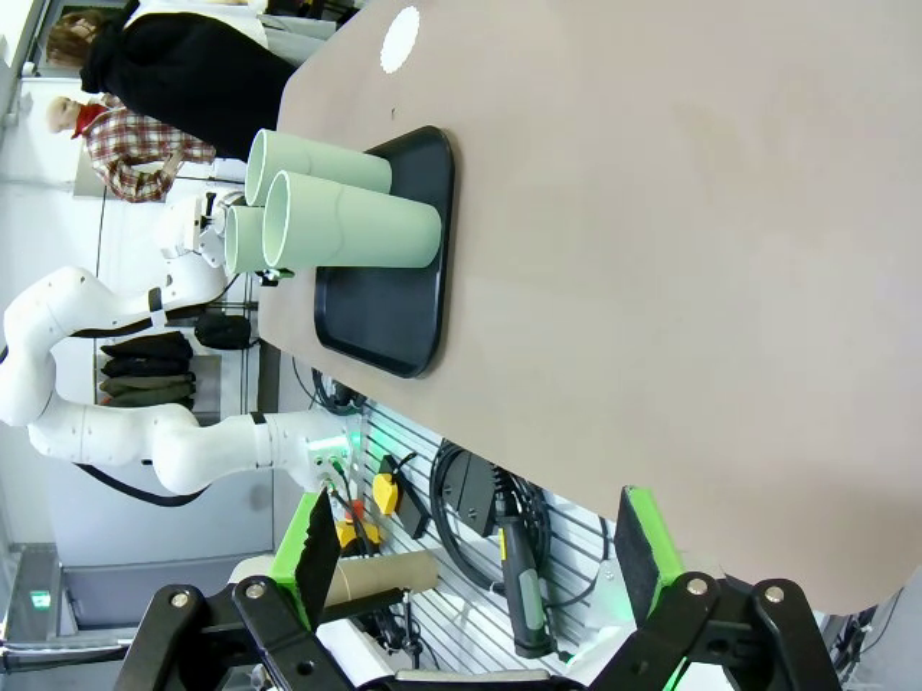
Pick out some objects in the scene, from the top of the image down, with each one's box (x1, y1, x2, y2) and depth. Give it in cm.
white round sticker: [380, 6, 419, 73]; 58.7 cm
mannequin: [46, 96, 216, 203]; 172.0 cm
black tray: [314, 127, 455, 379]; 59.6 cm
light green cup: [245, 130, 392, 206]; 48.2 cm
light green cup: [262, 171, 441, 269]; 41.4 cm
light green cup: [225, 206, 268, 274]; 59.4 cm
black handheld tool: [493, 466, 553, 659]; 56.1 cm
yellow plastic part: [373, 474, 399, 515]; 85.3 cm
yellow plastic part: [336, 521, 382, 548]; 92.8 cm
cardboard tube: [326, 551, 438, 606]; 76.7 cm

